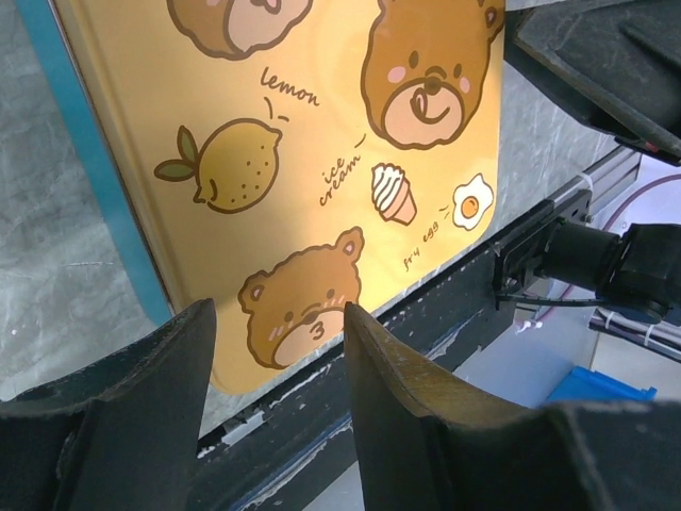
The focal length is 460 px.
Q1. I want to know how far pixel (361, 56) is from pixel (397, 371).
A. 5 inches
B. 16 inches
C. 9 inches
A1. A

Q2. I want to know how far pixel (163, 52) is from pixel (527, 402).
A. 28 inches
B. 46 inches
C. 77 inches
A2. A

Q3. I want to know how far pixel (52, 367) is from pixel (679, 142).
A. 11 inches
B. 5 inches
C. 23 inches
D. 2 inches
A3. A

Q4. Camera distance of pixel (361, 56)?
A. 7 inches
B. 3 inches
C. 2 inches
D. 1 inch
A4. A

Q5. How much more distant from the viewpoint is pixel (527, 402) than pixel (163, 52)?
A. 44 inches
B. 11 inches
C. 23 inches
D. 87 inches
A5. C

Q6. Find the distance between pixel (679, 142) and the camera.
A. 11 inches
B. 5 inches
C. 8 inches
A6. C

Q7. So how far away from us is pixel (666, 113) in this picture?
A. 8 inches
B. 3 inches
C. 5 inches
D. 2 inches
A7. A

